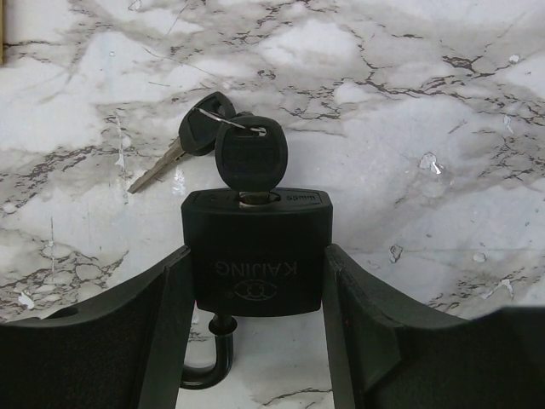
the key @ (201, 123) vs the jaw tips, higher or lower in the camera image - Higher.
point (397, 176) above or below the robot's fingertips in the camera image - Above.
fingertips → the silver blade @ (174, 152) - 6.0 cm.
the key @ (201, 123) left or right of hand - Left.
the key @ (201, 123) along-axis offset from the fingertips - 3.5 cm.
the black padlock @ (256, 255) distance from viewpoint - 12.5 cm.
